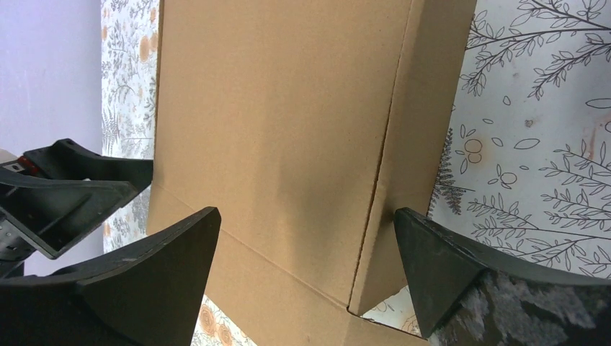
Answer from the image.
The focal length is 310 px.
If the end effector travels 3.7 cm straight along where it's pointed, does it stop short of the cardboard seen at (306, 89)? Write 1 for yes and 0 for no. 1
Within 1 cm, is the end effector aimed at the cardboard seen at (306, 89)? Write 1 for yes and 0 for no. 0
